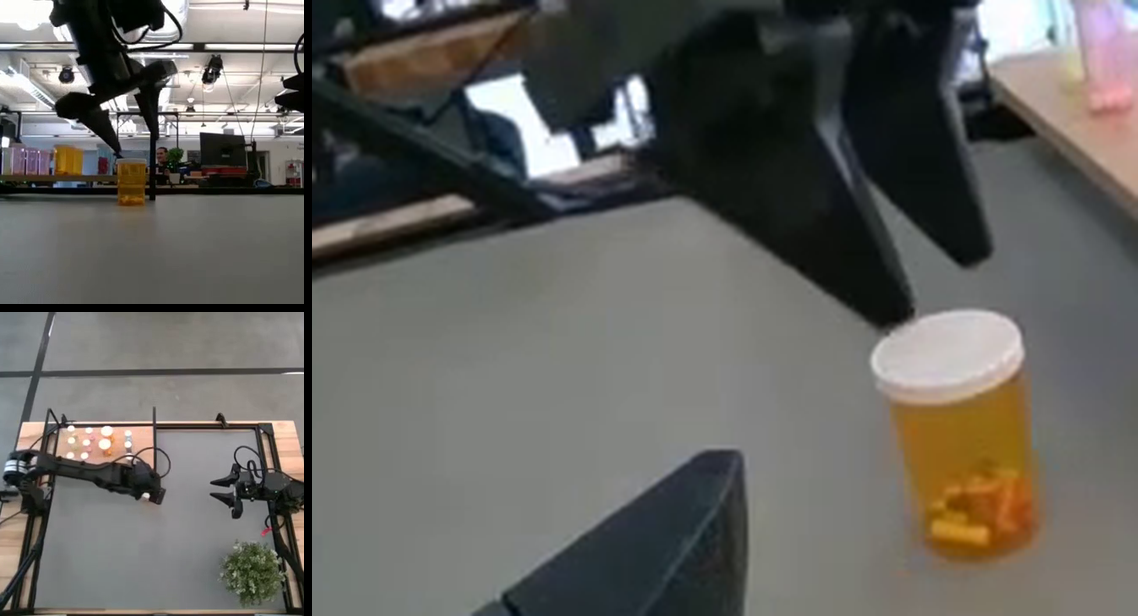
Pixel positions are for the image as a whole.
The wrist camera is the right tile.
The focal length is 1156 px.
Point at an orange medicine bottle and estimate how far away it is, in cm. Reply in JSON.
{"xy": [962, 447], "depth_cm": 33.8}
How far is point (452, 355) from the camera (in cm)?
58.1
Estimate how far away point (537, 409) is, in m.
0.508
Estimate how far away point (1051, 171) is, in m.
0.637
